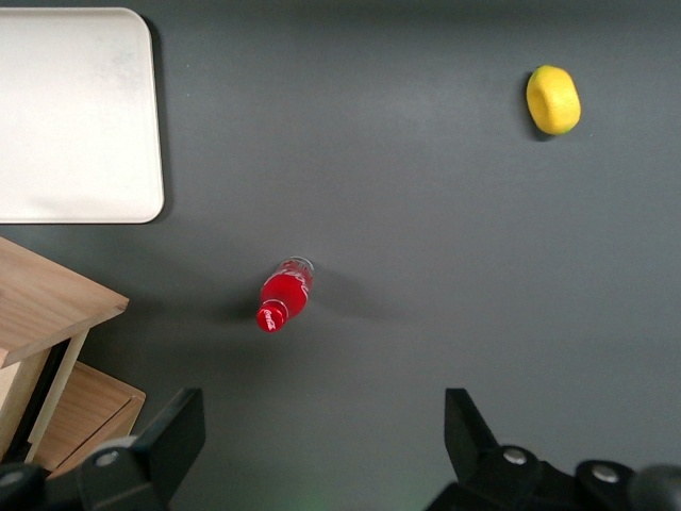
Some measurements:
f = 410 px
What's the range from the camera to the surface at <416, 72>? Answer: 536 mm
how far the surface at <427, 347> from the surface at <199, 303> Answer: 337 mm
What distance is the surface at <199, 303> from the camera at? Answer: 589 mm
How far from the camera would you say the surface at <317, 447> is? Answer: 629 mm
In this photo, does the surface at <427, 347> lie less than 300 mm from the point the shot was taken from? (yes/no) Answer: No
